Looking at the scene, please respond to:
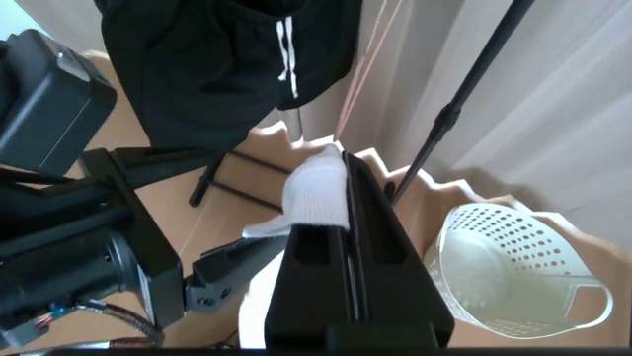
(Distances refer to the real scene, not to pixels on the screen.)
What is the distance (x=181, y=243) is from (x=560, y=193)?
1468mm

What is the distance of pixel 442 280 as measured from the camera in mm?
1024

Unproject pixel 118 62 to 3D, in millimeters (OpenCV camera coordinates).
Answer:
(-285, -171, 461)

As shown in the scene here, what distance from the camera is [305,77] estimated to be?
0.670m

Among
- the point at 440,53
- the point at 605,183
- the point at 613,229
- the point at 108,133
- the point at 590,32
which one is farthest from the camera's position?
the point at 108,133

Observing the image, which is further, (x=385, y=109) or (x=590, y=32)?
(x=385, y=109)

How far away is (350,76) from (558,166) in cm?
71.8

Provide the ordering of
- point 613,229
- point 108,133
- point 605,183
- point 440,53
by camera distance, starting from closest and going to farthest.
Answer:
1. point 440,53
2. point 605,183
3. point 613,229
4. point 108,133

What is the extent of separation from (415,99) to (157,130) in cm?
73.2

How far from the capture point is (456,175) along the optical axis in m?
1.326

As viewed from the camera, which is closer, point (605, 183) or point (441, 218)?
point (605, 183)

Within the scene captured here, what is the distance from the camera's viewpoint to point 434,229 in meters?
1.349

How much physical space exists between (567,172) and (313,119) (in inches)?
34.85

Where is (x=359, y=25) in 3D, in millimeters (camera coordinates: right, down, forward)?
(111, -386, 793)

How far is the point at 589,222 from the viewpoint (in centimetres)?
122.2

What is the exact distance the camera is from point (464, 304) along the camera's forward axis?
1.189 m

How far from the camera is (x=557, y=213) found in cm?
126.4

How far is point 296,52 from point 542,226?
97.7 centimetres

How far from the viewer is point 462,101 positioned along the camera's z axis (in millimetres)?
528

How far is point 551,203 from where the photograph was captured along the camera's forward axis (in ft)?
4.007

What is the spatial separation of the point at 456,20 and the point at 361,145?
2.525 feet

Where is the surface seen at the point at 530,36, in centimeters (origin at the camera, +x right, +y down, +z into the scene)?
(46.5, -31.3, 68.5)

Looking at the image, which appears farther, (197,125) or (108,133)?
(108,133)
